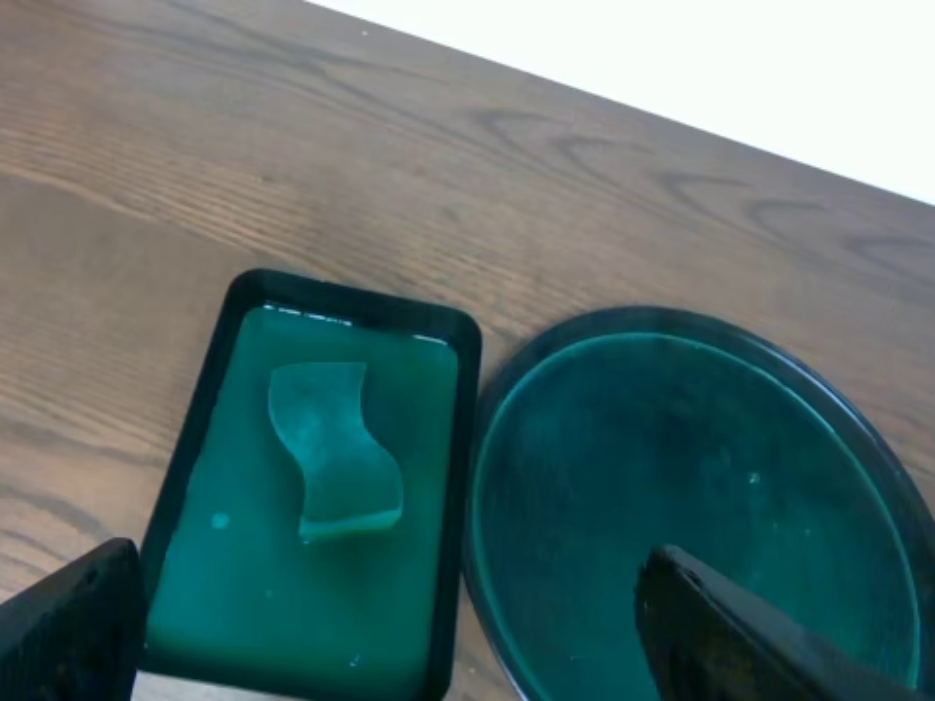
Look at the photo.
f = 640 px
- the green sponge @ 351,470 left/right of gripper: left
